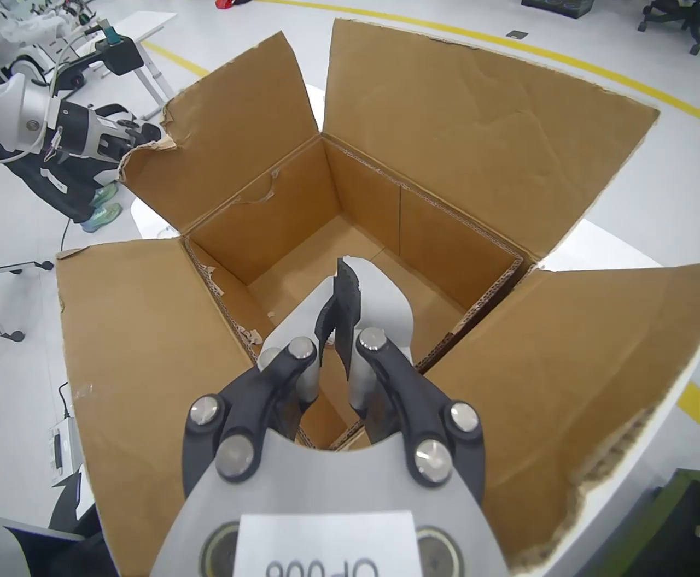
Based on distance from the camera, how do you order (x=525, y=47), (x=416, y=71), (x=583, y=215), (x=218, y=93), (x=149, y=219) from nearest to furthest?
(x=583, y=215)
(x=416, y=71)
(x=218, y=93)
(x=149, y=219)
(x=525, y=47)

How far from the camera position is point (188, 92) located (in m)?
0.24

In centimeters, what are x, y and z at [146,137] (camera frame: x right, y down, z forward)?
(-26.0, -19.4, 34.1)

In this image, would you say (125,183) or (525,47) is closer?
(125,183)

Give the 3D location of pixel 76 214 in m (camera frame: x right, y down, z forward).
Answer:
(-1.696, -0.437, 1.614)

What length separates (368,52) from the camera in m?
0.25

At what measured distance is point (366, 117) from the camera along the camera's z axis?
11.13 inches

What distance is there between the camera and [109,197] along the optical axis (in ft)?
5.79

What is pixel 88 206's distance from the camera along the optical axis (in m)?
1.68

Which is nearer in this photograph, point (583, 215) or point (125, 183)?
point (583, 215)

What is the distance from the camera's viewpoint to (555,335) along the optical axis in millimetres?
145

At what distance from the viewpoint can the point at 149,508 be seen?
133 mm

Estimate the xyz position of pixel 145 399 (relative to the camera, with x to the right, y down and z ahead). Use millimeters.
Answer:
(-130, 80, 173)

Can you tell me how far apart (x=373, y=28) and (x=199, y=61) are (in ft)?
10.88

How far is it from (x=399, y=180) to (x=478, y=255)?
0.12 m

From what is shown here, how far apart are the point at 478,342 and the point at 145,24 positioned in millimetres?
2465

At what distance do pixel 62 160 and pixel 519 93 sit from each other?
2391 mm

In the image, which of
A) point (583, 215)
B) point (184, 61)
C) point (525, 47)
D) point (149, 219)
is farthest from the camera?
point (184, 61)

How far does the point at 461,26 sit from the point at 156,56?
3.40 metres

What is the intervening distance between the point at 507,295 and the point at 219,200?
326mm

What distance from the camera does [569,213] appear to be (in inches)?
6.89

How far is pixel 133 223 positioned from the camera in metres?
1.59

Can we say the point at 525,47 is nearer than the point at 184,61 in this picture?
Yes
